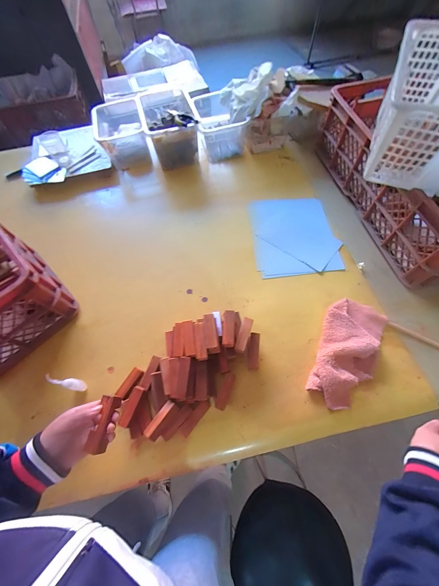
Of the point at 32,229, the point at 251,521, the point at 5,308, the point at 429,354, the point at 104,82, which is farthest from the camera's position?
the point at 104,82

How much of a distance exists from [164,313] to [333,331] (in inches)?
16.73

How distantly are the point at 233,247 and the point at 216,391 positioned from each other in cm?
38.9

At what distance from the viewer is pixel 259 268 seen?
652mm

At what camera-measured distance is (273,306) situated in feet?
1.985

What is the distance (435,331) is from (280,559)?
2.164 feet

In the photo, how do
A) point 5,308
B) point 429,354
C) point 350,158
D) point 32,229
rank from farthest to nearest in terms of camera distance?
1. point 32,229
2. point 350,158
3. point 429,354
4. point 5,308

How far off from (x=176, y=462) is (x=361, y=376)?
0.434 m

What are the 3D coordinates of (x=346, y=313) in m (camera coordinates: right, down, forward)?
(0.309, 0.050, 0.558)

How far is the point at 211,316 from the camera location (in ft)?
1.657

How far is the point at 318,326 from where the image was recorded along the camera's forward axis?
0.569 m

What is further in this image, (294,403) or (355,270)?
(355,270)

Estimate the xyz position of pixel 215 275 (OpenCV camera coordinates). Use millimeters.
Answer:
(-11, -50, 649)

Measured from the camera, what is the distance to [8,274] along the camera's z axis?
53.3 cm

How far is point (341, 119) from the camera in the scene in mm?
725

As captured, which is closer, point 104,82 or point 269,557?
point 269,557

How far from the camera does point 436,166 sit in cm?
45.9

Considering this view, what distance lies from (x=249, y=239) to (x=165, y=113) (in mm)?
591

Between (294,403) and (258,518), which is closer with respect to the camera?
(294,403)

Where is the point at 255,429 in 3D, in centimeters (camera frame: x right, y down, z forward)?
(7.7, 29.1, 48.9)

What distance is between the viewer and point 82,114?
1158mm

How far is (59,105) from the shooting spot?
3.624 feet

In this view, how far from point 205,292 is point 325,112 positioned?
2.456 ft
